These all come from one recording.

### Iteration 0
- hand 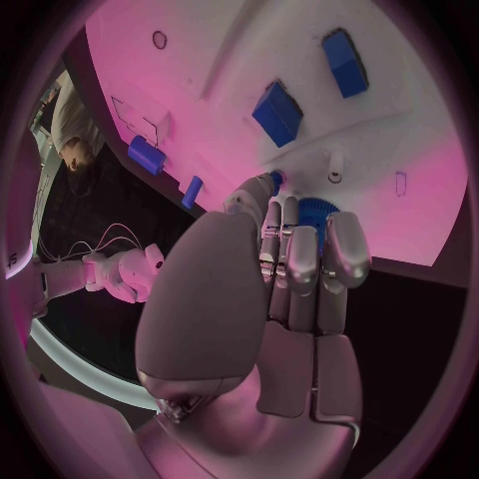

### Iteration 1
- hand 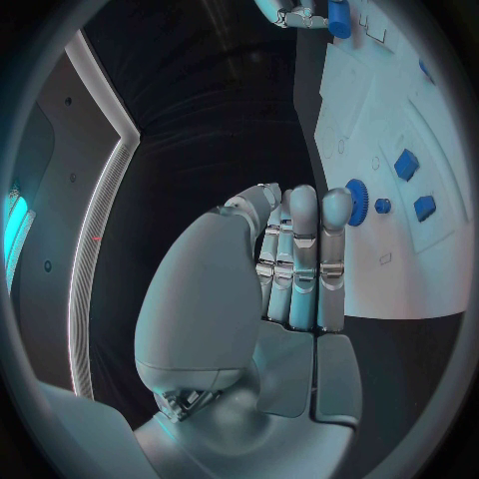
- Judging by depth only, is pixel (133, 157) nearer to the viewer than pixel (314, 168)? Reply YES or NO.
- NO
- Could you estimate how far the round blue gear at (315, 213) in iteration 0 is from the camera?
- About 11.7 cm from the camera.
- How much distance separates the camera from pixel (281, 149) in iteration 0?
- 8.2 cm, roughly.
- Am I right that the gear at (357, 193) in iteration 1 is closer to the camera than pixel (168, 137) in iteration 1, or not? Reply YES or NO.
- YES
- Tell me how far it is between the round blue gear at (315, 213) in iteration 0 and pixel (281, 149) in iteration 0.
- I'd say 6.3 cm.
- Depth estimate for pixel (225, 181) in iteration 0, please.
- 16.5 cm from the camera.
